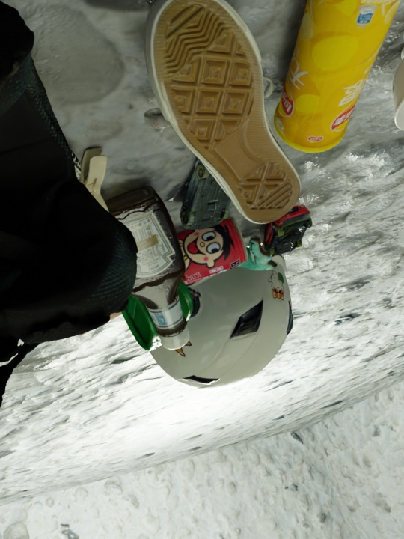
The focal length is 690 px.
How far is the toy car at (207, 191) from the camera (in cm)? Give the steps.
Edges: (199, 160), (199, 229)
Real span ≈ 7.7 cm
Apparent span = 229 - 160 = 69 px
Depth = focal length · real span / apparent span = 690 · 7.7 / 69 = 77.0 cm
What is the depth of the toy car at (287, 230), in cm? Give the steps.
Edges: (263, 249), (311, 217)
Real span ≈ 7.7 cm
Apparent span = √((311 - 263)² + (249 - 217)²) = 58 px
Depth = focal length · real span / apparent span = 690 · 7.7 / 58 = 91.6 cm
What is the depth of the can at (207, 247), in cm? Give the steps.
Edges: (182, 276), (246, 257)
Real span ≈ 8.6 cm
Apparent span = √((246 - 182)² + (276 - 257)²) = 67 px
Depth = focal length · real span / apparent span = 690 · 8.6 / 67 = 88.6 cm
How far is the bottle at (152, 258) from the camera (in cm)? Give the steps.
Edges: (132, 189), (177, 349)
Real span ≈ 18.9 cm
Apparent span = √((177 - 132)² + (349 - 189)²) = 166 px
Depth = focal length · real span / apparent span = 690 · 18.9 / 166 = 78.6 cm
